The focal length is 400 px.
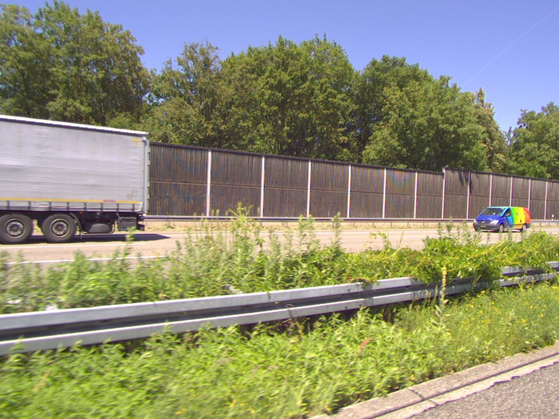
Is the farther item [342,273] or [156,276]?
[342,273]

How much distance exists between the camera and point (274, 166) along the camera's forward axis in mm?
28125

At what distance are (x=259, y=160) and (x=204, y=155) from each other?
3.94 meters

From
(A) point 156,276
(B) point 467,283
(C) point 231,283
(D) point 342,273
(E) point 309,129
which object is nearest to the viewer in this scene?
(A) point 156,276

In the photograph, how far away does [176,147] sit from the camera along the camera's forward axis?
51.1 feet

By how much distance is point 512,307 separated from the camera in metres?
5.26

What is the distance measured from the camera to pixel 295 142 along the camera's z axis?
102 ft

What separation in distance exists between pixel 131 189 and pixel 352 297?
473 inches

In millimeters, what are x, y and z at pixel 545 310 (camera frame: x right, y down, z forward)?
(3422, 1249, 5268)

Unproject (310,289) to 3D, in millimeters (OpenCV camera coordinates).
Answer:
(323, 808, 4231)

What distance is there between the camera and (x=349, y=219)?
1271 inches

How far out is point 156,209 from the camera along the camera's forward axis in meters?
15.3

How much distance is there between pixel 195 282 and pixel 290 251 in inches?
45.9

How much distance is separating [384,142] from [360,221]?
28.1 feet

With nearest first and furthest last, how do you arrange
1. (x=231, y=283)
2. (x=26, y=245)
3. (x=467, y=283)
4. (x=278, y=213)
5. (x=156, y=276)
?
1. (x=156, y=276)
2. (x=231, y=283)
3. (x=467, y=283)
4. (x=26, y=245)
5. (x=278, y=213)

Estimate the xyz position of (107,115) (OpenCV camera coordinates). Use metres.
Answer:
(-21.19, -11.02, 48.17)

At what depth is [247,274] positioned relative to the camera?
4244 mm

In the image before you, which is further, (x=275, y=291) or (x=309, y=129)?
(x=309, y=129)

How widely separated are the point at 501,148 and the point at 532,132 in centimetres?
1611

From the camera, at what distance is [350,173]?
32179 mm

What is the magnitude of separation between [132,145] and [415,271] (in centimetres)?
1225

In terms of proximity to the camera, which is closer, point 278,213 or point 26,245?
point 26,245

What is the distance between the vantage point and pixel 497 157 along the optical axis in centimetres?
6235
